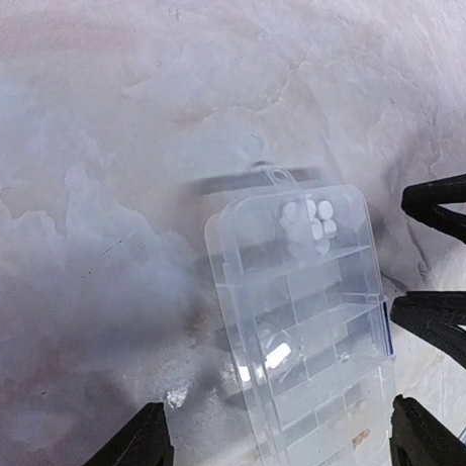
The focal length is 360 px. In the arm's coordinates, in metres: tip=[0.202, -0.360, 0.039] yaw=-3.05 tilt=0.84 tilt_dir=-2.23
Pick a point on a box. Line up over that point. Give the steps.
Box: pixel (305, 334)
Going straight down, the gripper lands at: (224, 394)
Offset right in the picture ~ 0.037 m
Offset up in the picture ~ 0.020 m
Picture right, in the arm's axes = (cos(yaw), sin(yaw)) = (cos(-3.05), sin(-3.05)) = (-0.996, -0.091)
Picture up, in the arm's axes = (-sin(yaw), cos(yaw)) = (0.091, -0.996)
Move = offset right * picture right + offset up * picture up = 0.037 * (-0.996, -0.091) + 0.020 * (0.091, -0.996) = (-0.035, -0.023) m
New position = tip + move = (0.202, -0.360) + (-0.035, -0.023) = (0.167, -0.383) m
Length of the move = sqrt((-0.035)**2 + (-0.023)**2) = 0.042 m
Lined up before moving (within 0.02 m)? 0.042 >= 0.02, so no
